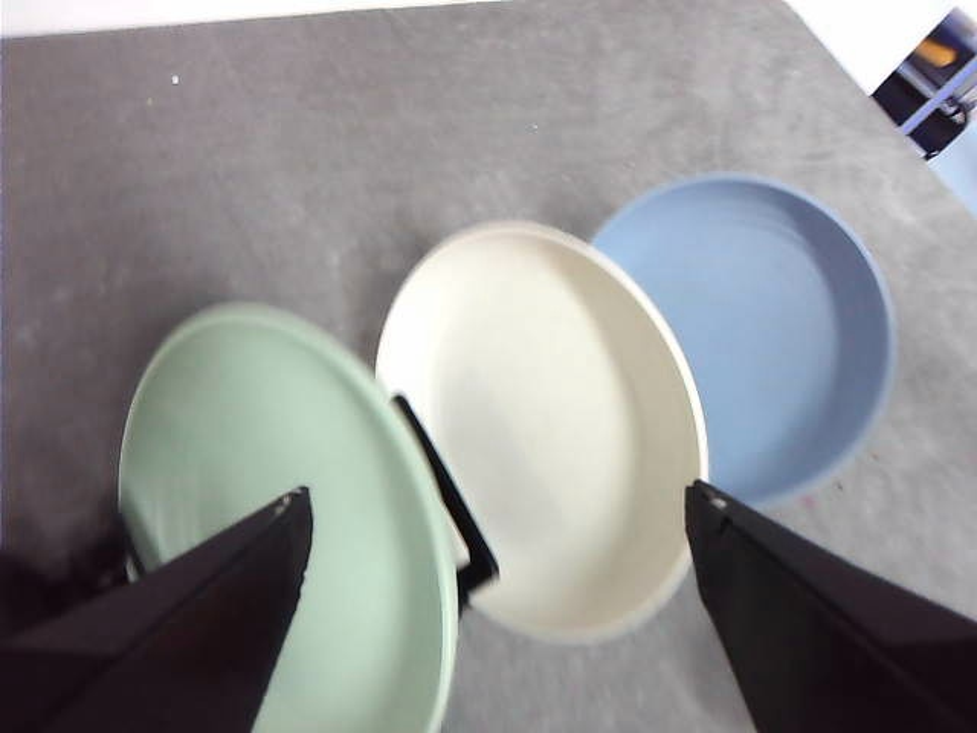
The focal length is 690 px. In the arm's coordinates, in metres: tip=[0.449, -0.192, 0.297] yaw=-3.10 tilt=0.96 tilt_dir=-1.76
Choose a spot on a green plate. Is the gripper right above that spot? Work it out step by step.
Green plate: pixel (261, 443)
Going straight down, the gripper lands at: (364, 666)
Error right in the image ≈ -0.054 m
Error up in the image ≈ 0.083 m
Image right, in the arm's axes = (cos(yaw), sin(yaw)) = (cos(-3.10), sin(-3.10)) = (-0.999, -0.042)
Image up, in the arm's axes = (-sin(yaw), cos(yaw)) = (0.042, -0.999)
Move = error right · image right + error up · image up = -0.054 · (-0.999, -0.042) + 0.083 · (0.042, -0.999) = (0.057, -0.081) m
Goal = tip + move = (0.449, -0.192) + (0.057, -0.081) = (0.506, -0.273) m
Distance to move = √(0.057² + (-0.081)²) = 0.099 m
Lined up (within 0.02 m)? 0.099 ≥ 0.02, so no
